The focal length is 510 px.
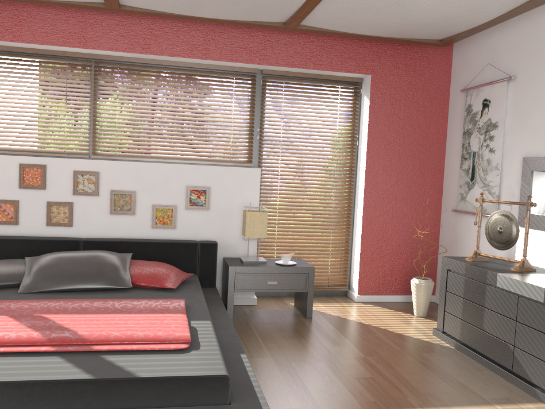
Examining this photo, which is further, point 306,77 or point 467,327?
point 306,77

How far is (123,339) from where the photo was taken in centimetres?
237

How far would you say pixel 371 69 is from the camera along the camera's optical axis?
4.67 m

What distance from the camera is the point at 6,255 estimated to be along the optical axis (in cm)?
386

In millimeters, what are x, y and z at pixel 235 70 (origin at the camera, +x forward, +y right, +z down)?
(4567, -330, -1202)

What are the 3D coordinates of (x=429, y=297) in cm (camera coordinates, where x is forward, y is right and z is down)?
(435, 134, 79)

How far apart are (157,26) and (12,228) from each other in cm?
203

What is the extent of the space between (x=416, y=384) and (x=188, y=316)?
1.36 m

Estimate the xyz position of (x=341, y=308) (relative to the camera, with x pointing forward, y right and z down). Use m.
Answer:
(4.51, 0.61, 0.92)

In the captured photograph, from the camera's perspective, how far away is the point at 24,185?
402 cm

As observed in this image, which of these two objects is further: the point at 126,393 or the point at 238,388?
the point at 238,388

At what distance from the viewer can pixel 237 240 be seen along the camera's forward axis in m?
4.42

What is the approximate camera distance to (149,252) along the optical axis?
4.08 meters

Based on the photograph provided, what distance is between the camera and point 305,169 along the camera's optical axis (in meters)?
4.78

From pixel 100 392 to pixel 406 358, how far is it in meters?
2.06

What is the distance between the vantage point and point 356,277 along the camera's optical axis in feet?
15.8

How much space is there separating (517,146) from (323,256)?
1.94m

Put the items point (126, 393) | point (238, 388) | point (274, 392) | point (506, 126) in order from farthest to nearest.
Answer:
point (506, 126) > point (274, 392) > point (238, 388) > point (126, 393)

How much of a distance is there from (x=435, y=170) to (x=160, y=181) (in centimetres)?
257

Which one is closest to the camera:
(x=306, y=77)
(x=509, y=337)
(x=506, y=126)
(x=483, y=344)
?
(x=509, y=337)

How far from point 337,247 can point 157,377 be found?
306cm

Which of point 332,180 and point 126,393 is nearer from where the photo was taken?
point 126,393

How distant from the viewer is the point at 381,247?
189 inches
